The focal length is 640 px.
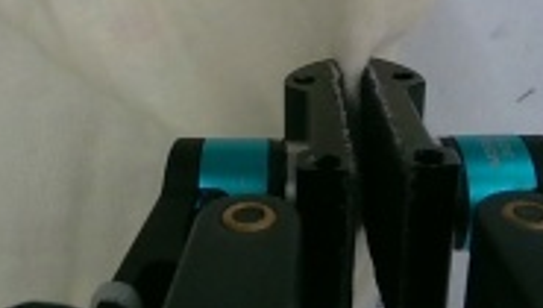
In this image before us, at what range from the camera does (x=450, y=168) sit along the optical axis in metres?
0.076

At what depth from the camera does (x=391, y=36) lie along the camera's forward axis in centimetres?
11.6

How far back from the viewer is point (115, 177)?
0.110 metres

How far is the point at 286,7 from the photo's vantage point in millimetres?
118

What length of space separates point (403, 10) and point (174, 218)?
0.206 ft

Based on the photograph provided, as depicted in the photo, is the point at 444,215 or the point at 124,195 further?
the point at 124,195

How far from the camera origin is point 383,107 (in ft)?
0.290

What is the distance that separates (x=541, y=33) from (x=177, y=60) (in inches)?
3.11

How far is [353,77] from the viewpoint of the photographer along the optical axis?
0.107 meters

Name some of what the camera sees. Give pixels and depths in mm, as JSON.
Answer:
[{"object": "cream weave", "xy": [27, 1], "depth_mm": 123}]

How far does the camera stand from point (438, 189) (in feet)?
0.251

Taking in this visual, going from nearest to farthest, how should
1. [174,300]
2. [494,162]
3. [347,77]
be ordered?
[174,300]
[494,162]
[347,77]

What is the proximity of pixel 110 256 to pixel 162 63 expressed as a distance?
1.44 inches

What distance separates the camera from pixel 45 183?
0.360ft

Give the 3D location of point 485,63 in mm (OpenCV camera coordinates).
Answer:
(46, -20, 135)

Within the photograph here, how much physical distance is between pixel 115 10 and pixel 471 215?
0.257ft

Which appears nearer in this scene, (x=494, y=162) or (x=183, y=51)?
(x=494, y=162)

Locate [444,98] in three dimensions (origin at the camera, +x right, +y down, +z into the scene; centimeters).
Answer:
(3.6, -1.2, 13.3)
